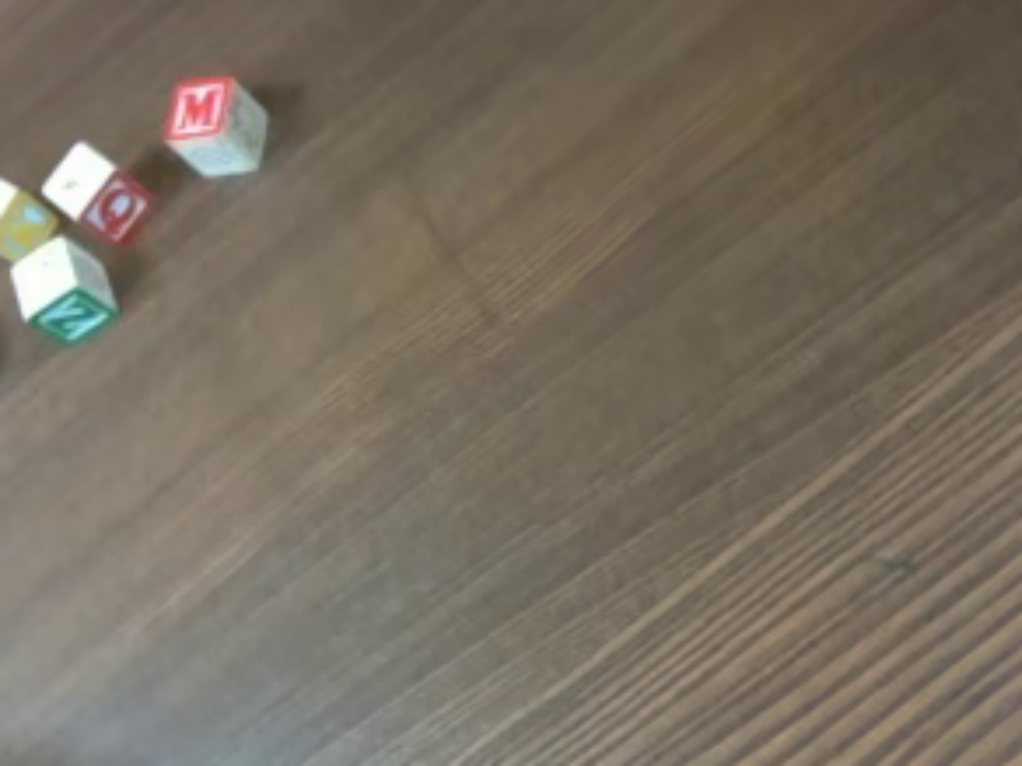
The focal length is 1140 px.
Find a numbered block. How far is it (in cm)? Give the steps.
Location: (218, 120)
Endpoints: (166, 127), (264, 127)
Apparent size = 264 − 166 = 98 px
Real size ≈ 4.1 cm
Distance = focal length × real size / apparent size = 1140 × 4.1 / 98 = 47.7 cm
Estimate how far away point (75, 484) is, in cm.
48.9
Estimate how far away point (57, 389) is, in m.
0.508
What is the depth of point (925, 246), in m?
0.396
